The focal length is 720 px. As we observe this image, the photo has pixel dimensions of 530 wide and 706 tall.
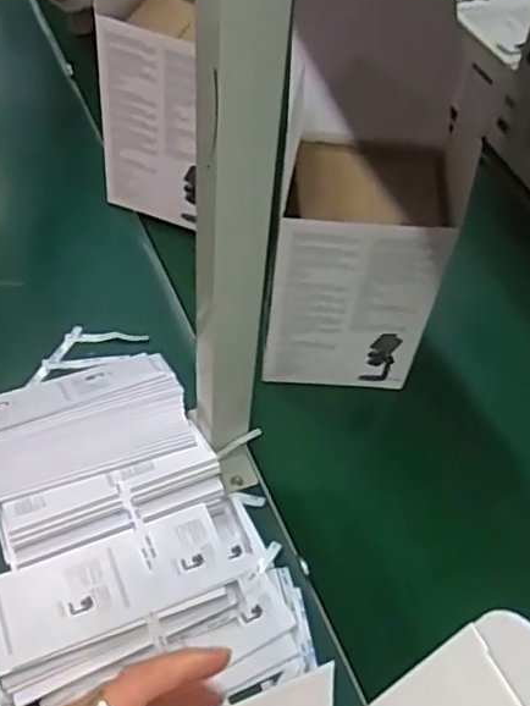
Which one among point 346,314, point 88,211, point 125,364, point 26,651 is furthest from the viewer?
point 88,211

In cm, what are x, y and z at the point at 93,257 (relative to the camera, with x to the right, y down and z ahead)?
(-21.8, -12.1, 92.4)

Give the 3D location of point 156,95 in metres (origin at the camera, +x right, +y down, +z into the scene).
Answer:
(-0.113, -0.268, 0.763)

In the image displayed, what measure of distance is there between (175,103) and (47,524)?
0.441 m

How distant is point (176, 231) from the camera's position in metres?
0.891

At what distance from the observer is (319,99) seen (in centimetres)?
66.2

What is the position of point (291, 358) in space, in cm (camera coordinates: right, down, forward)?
(2.6, 0.6, 71.9)

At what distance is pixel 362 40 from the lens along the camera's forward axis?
0.665m

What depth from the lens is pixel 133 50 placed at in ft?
2.414

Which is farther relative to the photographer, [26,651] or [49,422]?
[49,422]

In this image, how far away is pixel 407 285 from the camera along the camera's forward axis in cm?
63.5

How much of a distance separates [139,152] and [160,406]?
0.317 meters

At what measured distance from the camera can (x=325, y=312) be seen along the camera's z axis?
0.664 metres

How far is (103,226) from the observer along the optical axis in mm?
904

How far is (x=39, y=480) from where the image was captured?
62.0 centimetres

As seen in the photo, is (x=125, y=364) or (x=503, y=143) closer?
(x=125, y=364)

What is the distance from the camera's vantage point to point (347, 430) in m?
0.921

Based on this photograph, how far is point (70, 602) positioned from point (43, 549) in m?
0.053

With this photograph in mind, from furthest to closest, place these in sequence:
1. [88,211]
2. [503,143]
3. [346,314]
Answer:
[503,143] → [88,211] → [346,314]

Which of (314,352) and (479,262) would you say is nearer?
(314,352)

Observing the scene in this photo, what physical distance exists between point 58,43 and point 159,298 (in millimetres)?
468

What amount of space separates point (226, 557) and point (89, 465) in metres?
0.144

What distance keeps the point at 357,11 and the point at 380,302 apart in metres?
0.257
